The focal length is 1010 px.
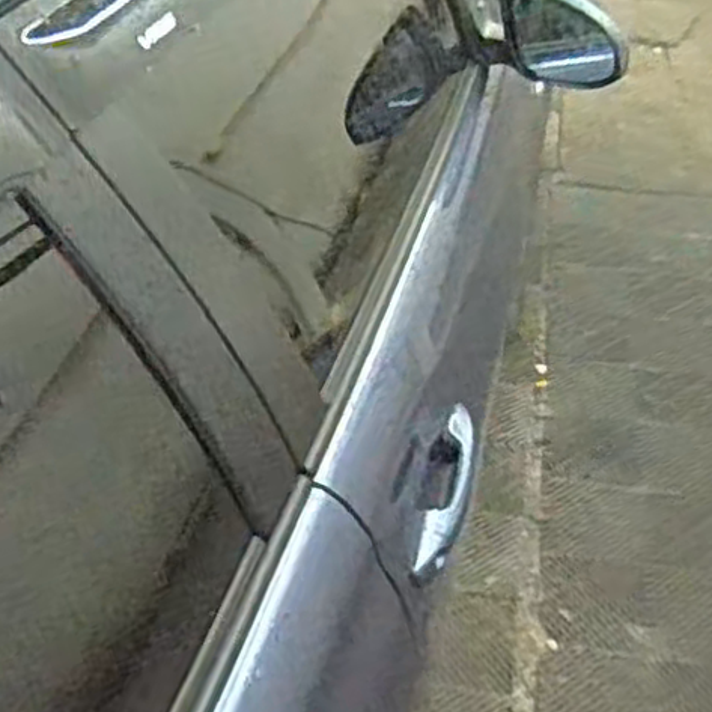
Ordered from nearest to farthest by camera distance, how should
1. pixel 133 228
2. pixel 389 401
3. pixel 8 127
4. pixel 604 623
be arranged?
pixel 8 127 < pixel 133 228 < pixel 389 401 < pixel 604 623

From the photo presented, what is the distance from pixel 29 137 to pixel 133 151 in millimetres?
107

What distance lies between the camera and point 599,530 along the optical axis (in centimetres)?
209.7

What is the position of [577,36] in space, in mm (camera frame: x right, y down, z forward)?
(331, -477, 1468)

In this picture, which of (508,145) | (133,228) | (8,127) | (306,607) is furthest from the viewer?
(508,145)

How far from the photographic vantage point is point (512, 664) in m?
1.914

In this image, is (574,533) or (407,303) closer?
(407,303)

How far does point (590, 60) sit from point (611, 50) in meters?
0.042

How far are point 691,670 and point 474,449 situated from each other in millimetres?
986

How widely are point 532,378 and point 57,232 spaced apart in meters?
1.946

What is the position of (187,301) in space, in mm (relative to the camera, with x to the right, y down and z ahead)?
(-117, -39, 704)

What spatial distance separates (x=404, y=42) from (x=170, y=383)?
0.944 m

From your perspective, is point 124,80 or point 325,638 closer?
point 124,80

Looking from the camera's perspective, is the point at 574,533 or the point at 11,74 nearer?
the point at 11,74

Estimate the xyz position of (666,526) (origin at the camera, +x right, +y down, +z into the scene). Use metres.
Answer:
(0.651, 0.354, 2.122)

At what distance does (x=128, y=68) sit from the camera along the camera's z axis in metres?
0.692

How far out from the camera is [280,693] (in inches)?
28.92

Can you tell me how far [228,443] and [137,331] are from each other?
0.378 feet

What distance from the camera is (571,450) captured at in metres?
2.267

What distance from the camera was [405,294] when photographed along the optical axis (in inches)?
42.15

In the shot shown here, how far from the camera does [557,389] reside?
7.913ft

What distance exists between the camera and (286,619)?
754mm

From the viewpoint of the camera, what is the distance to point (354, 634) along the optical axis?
855 mm
